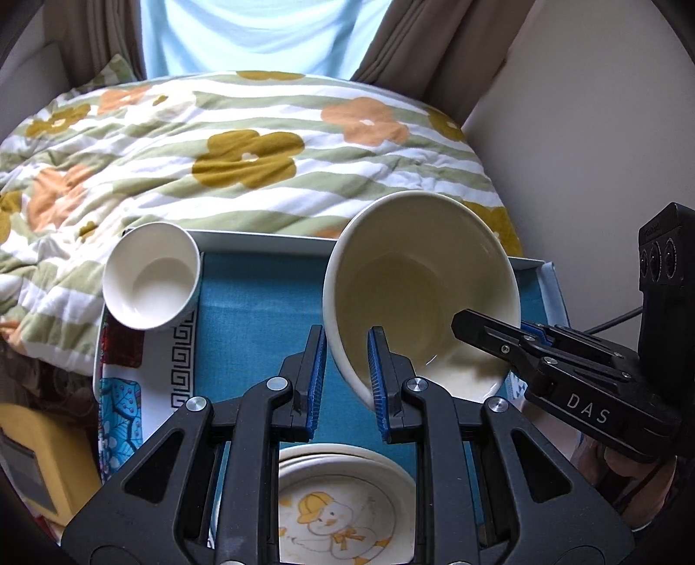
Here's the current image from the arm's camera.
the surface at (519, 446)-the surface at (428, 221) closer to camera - the surface at (519, 446)
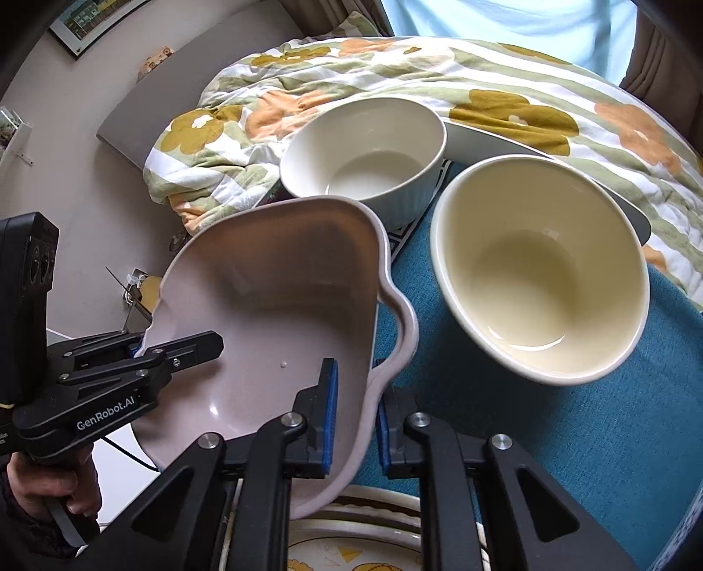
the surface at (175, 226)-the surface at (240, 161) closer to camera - the surface at (240, 161)
